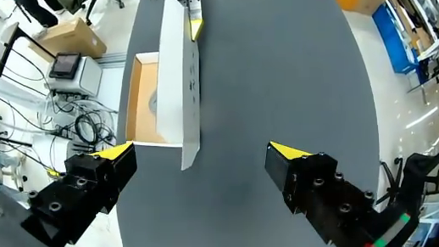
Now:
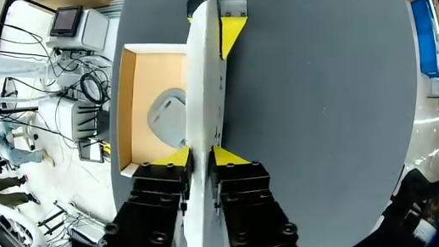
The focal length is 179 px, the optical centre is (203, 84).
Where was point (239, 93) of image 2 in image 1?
[210, 81]
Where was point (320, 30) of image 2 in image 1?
[261, 38]
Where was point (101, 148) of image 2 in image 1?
hidden
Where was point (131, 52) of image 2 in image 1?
[139, 61]
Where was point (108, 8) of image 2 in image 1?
[101, 59]
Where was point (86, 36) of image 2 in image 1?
[83, 79]
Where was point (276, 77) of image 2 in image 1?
[233, 69]
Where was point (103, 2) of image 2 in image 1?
[97, 53]
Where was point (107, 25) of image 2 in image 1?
[100, 74]
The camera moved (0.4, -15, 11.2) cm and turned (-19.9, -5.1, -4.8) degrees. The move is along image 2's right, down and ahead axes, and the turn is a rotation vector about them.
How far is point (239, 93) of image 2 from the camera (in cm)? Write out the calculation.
In image 1: (210, 81)
Lens distortion: small
Corrected for the turn = (210, 81) rotated by (19.9, 5.1, 4.8) degrees = (230, 17)
Shift in y = 17 - 93 = -76 px
Pixels from centre = 17 - 84 = -67 px
Depth = (focal length * move down - pixels from centre * move ahead) / shift = (179 * (-15) - (-67) * 11.2) / (-76) = (-2685 - (-750.4)) / (-76) = -1934.6 / (-76) = 25.5 cm
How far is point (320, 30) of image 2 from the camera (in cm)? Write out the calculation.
In image 1: (261, 38)
Lens distortion: too large to triangulate
Depth by eye ≈ 23.7 cm
